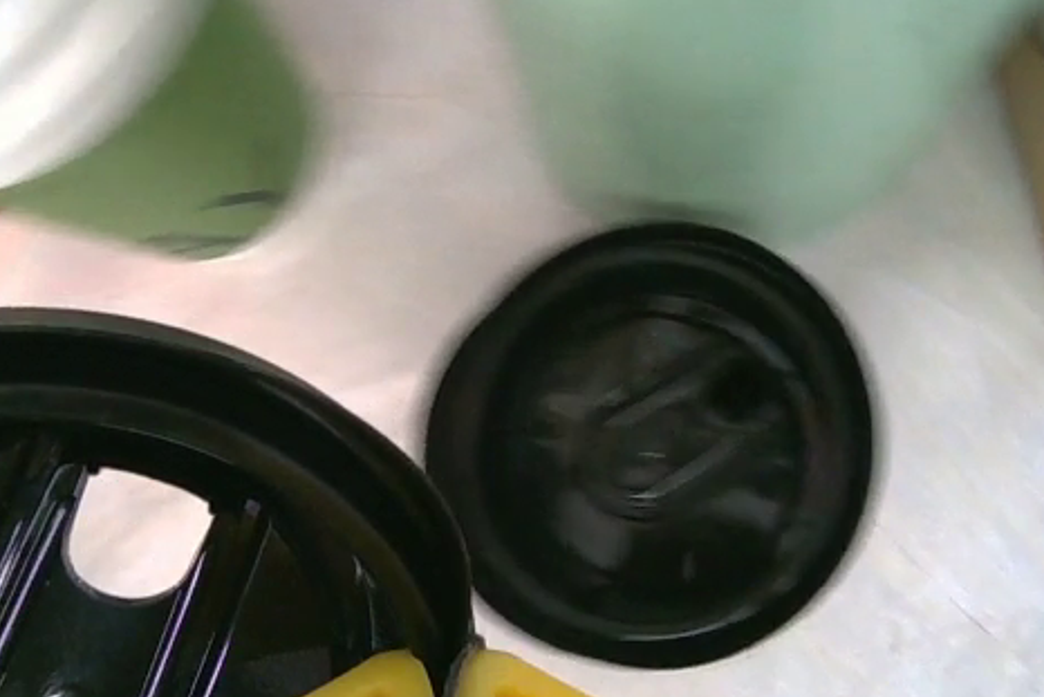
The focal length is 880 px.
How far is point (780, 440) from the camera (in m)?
0.180
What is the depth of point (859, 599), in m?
0.200
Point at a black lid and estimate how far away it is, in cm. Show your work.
Position in the image: (653, 429)
Opposite edges: (573, 246), (740, 648)
Apparent span = √((740 - 573)² + (648 - 246)²) = 435 px
Actual span ≈ 8.9 cm
Depth = focal length × actual span / apparent span = 880 × 8.9 / 435 = 18.0 cm
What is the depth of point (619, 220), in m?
0.218
